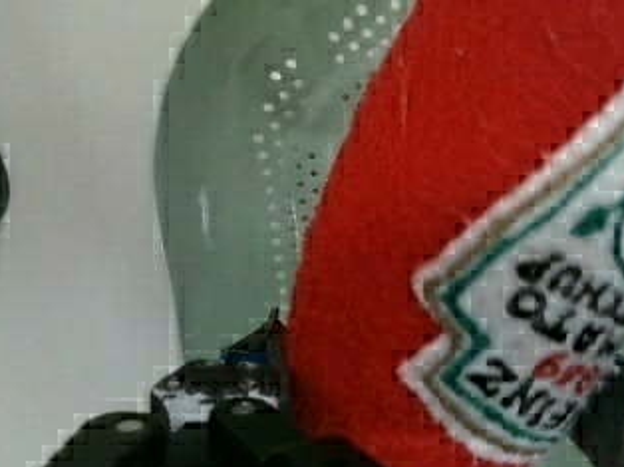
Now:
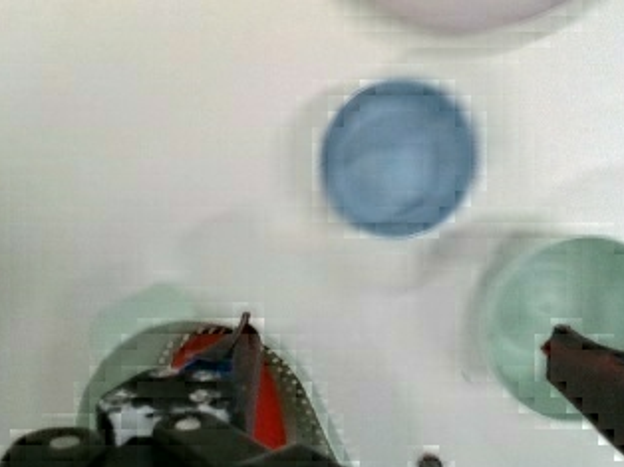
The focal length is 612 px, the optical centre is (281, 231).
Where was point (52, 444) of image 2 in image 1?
on the gripper
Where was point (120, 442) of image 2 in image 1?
on the gripper
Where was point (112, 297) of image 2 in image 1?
out of view
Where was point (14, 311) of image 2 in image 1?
out of view
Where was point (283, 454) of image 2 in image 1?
on the gripper
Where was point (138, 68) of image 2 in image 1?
out of view
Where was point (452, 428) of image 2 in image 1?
out of view
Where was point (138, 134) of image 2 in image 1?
out of view
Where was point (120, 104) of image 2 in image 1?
out of view
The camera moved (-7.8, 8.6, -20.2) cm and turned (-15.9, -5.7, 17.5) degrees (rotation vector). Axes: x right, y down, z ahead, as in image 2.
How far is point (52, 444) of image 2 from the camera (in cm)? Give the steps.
In image 1: it moves with the camera, so can't triangulate
Estimated depth ≈ 9.4 cm
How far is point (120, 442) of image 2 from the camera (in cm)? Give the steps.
In image 1: it moves with the camera, so can't triangulate
Estimated depth ≈ 10.4 cm
